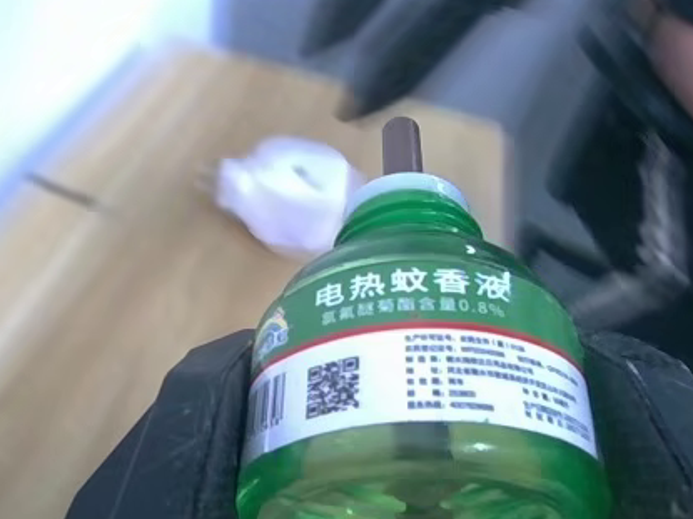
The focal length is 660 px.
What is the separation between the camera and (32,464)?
26.1 cm

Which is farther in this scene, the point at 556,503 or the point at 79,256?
the point at 79,256

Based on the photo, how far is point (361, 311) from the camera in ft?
0.231

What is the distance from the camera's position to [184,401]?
0.072m

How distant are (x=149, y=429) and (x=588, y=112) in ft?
3.106

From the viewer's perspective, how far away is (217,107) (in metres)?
0.496

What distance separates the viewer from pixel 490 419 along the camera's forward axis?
0.062 meters

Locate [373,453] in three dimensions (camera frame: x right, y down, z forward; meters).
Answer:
(0.003, 0.018, 0.061)

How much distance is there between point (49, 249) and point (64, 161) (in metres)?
0.077

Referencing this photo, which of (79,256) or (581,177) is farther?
(581,177)

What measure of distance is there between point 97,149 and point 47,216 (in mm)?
72

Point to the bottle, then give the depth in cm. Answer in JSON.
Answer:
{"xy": [411, 394], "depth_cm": 6.3}

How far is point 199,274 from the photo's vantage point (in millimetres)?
359

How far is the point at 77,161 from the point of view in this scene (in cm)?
41.4

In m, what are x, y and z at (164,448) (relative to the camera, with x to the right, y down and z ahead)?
(-0.018, 0.019, 0.066)

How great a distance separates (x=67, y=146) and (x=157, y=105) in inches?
3.59

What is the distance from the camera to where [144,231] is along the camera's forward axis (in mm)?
377

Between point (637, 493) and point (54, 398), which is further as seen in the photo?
point (54, 398)
